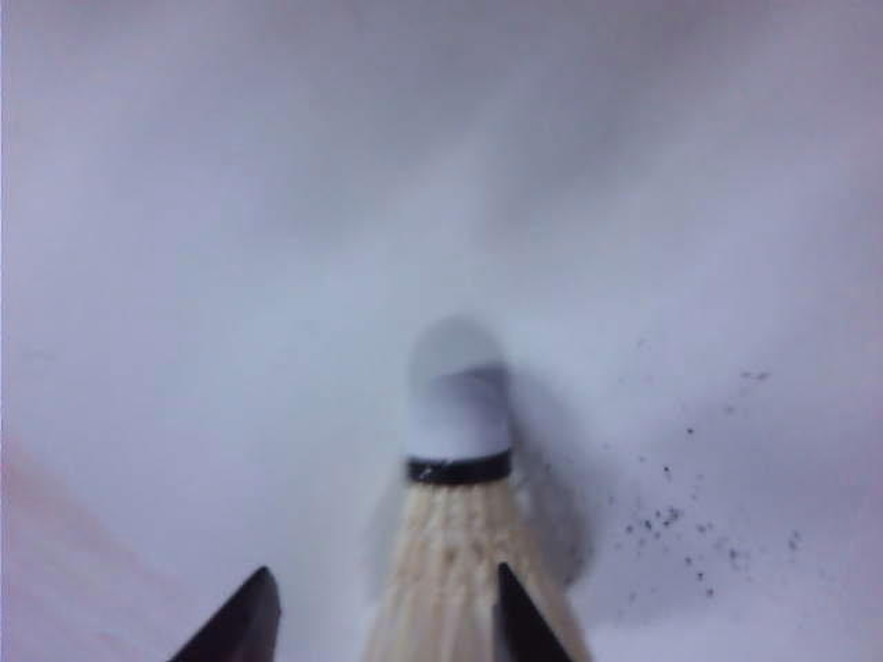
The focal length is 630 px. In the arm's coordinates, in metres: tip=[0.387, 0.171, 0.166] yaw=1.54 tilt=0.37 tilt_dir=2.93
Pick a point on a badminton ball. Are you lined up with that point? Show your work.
Badminton ball: at (449, 426)
Where the gripper would land: (402, 408)
Error right in the picture ≈ 0.013 m
Error up in the picture ≈ -0.003 m
Picture right, in the arm's axes = (cos(yaw), sin(yaw)) = (cos(1.54), sin(1.54)) = (0.031, 1.000)
Picture up, in the arm's axes = (-sin(yaw), cos(yaw)) = (-1.000, 0.031)
Move = error right × picture right + error up × picture up = 0.013 × (0.031, 1.000) + (-0.003) × (-1.000, 0.031) = (0.003, 0.013) m
New position = tip + move = (0.387, 0.171) + (0.003, 0.013) = (0.390, 0.184) m
Distance to move = √(0.003² + 0.013²) = 0.013 m
Lined up (within 0.02 m)? 0.013 < 0.02, so yes
